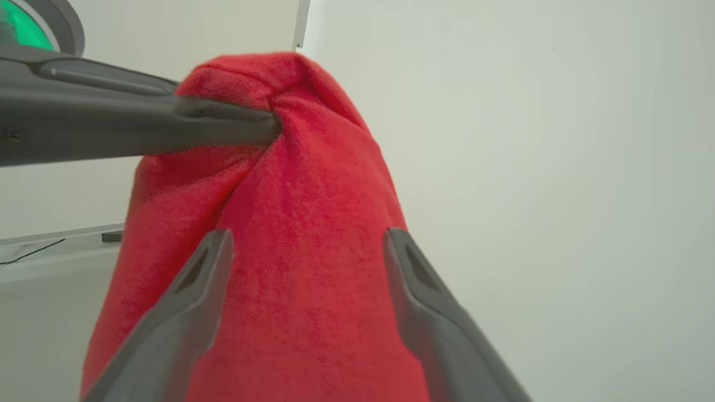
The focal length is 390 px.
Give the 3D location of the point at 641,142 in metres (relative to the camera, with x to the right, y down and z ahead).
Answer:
(0.362, -0.074, 0.511)

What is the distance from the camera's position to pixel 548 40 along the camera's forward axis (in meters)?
0.585

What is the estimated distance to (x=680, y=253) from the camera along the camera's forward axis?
0.485 metres

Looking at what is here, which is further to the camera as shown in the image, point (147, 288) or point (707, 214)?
point (707, 214)

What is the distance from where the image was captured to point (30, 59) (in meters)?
0.100

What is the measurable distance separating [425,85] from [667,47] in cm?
36.7

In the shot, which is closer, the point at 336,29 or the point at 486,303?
the point at 486,303

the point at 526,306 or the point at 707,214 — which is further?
the point at 526,306

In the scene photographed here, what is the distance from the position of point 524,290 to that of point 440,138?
30.9 centimetres

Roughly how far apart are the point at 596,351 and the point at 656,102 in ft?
1.142

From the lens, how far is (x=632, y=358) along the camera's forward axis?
1.722 feet

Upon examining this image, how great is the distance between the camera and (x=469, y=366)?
0.225ft

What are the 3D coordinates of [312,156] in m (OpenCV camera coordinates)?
(-0.016, -0.015, 0.132)

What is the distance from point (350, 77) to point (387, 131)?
17.2 cm

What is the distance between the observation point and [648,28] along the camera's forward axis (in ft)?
1.634

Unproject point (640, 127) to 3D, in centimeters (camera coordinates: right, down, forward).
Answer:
(36.0, -9.3, 51.1)

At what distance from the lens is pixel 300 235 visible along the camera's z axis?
4.93 inches

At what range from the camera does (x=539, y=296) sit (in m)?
0.617

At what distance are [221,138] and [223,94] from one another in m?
0.016

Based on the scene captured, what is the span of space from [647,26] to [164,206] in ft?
1.986

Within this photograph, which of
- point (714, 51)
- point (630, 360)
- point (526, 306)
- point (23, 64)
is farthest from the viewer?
point (526, 306)

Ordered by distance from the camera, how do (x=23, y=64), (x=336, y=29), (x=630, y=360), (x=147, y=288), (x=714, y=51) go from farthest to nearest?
1. (x=336, y=29)
2. (x=630, y=360)
3. (x=714, y=51)
4. (x=147, y=288)
5. (x=23, y=64)

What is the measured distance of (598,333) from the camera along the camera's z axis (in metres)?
0.555
